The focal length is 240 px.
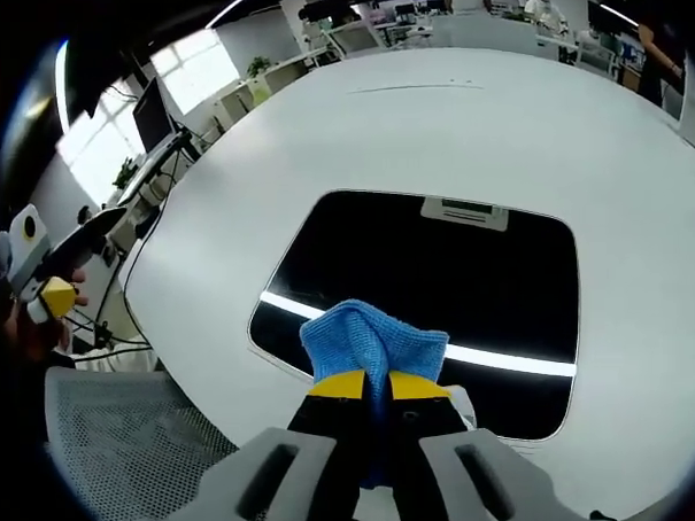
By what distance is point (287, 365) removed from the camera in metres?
0.152

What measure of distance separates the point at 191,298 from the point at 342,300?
0.624 ft

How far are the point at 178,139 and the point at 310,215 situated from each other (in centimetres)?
75.1

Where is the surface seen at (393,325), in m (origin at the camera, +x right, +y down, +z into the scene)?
(0.020, 0.029, 0.102)

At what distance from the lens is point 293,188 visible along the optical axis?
27.0cm

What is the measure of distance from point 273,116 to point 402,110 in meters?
0.378

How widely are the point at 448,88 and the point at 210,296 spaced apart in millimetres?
487

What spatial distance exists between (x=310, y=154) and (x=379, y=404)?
308mm

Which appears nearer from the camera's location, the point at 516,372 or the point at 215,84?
the point at 516,372

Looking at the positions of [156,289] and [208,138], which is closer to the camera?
[156,289]

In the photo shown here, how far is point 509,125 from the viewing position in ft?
0.725

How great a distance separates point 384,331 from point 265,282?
133 mm

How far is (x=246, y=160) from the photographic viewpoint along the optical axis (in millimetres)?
394

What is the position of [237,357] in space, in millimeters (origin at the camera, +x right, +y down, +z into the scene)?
(-90, 78, 170)

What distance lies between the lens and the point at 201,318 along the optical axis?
0.684 feet

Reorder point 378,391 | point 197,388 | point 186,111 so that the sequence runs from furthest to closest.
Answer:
point 186,111, point 197,388, point 378,391

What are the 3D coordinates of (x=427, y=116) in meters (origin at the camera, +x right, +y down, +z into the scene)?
(0.108, -0.202, 0.279)

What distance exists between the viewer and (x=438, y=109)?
0.284 metres

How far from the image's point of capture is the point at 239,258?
0.234m

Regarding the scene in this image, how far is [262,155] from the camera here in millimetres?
374

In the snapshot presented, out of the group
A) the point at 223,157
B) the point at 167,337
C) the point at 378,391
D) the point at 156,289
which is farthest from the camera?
the point at 223,157

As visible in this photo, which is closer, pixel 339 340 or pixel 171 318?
pixel 339 340

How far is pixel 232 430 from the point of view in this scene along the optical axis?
0.135 metres
